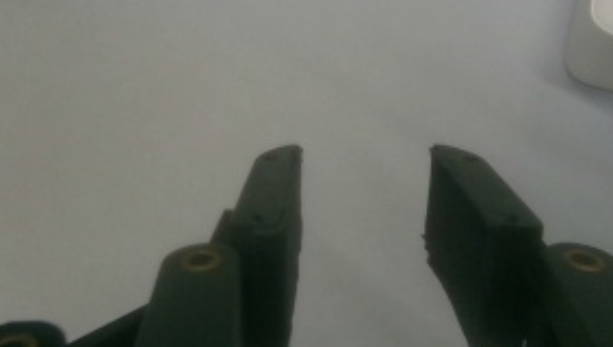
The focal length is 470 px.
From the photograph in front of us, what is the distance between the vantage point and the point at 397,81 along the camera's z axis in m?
0.188

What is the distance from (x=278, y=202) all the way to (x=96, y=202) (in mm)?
126

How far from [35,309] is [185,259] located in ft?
0.406

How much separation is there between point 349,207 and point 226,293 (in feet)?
0.348

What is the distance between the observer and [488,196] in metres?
0.078

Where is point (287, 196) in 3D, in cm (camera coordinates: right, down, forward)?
(-0.3, 0.4, 8.1)

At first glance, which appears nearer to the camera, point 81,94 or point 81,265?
point 81,265

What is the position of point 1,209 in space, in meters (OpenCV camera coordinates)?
(-0.117, 0.014, 0.185)

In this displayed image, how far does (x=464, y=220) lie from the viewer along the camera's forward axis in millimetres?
79

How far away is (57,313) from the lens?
0.163 m

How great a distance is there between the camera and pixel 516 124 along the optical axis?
0.567ft

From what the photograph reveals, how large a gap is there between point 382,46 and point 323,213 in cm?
7.9

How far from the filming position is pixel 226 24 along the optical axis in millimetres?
215

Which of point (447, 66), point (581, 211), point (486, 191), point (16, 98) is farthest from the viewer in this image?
point (16, 98)

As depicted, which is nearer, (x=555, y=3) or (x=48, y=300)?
(x=48, y=300)

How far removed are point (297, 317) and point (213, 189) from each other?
5.7 cm

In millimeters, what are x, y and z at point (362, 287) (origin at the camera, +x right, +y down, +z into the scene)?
(18, 37, 153)

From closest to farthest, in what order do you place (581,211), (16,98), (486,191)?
(486,191), (581,211), (16,98)

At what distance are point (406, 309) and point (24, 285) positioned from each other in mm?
131

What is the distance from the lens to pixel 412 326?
14.6cm

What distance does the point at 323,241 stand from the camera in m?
0.162

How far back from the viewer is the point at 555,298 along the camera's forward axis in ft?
0.208

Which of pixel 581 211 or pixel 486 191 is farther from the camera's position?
pixel 581 211
